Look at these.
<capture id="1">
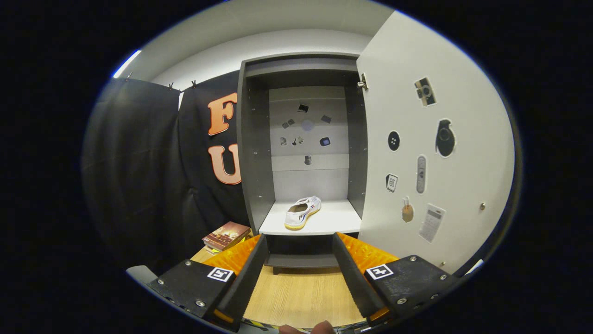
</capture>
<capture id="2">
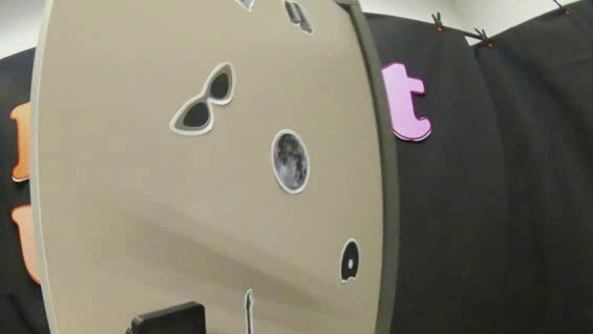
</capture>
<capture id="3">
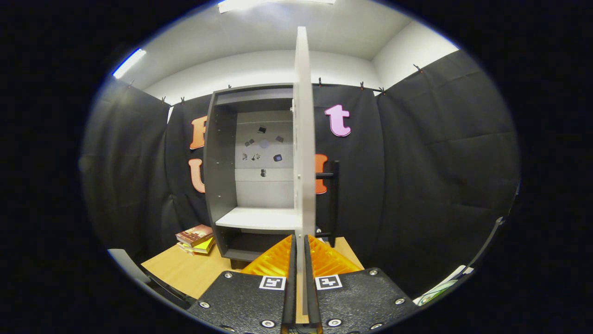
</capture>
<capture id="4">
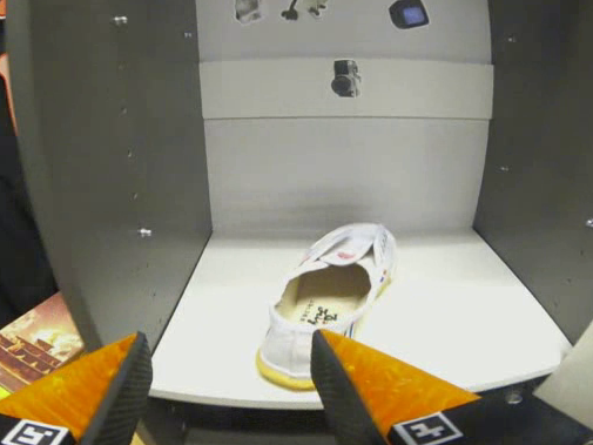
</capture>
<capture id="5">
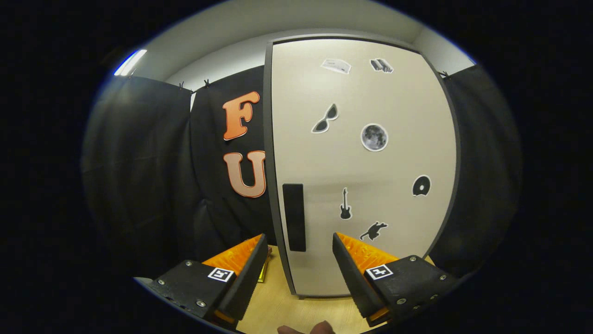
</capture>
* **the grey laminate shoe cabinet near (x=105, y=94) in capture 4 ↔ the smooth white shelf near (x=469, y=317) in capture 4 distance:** 39.6 cm
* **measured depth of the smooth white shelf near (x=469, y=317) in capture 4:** 36.1 cm
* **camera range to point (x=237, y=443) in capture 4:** 41.6 cm
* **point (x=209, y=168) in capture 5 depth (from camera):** 102.1 cm
